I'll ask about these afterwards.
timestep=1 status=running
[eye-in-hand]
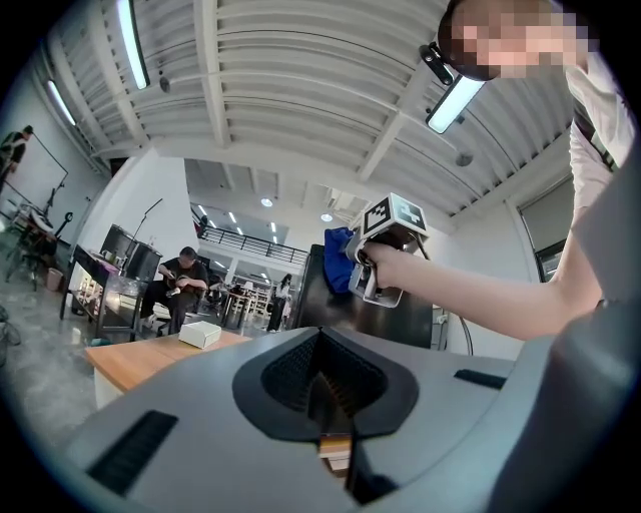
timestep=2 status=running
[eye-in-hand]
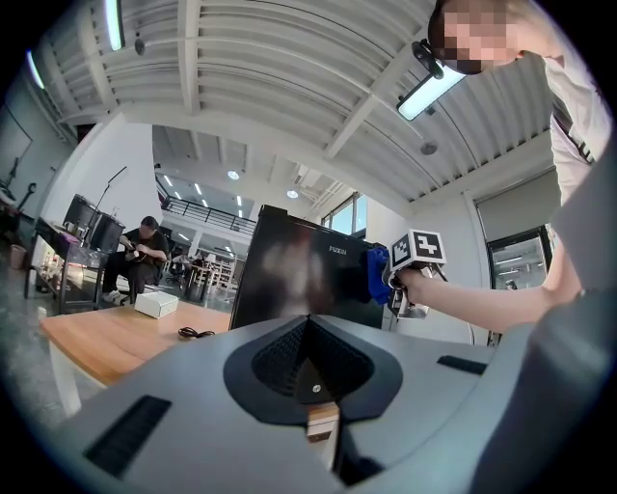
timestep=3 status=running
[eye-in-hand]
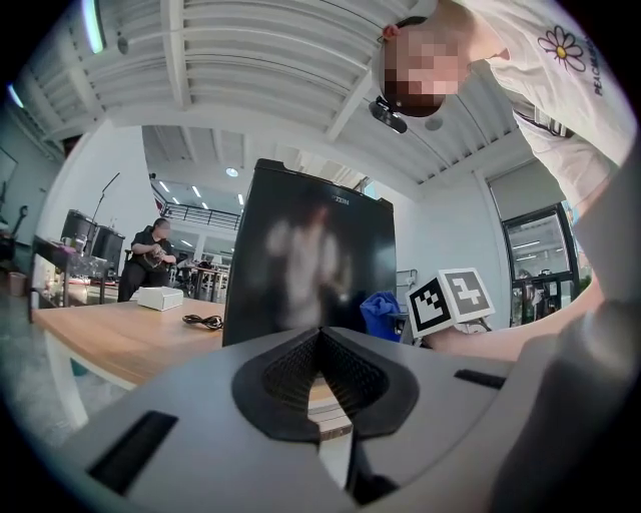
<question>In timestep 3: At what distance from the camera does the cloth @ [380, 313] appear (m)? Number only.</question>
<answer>0.273</answer>
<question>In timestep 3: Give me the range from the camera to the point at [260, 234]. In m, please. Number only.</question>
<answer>0.278</answer>
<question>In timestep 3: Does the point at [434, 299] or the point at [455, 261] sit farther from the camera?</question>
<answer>point at [455, 261]</answer>
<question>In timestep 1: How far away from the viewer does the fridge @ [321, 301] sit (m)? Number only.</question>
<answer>0.334</answer>
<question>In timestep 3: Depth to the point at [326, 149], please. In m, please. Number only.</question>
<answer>1.711</answer>
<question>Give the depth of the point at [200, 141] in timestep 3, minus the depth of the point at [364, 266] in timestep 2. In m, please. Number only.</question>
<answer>3.445</answer>
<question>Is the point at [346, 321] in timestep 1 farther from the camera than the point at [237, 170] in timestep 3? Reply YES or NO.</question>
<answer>NO</answer>
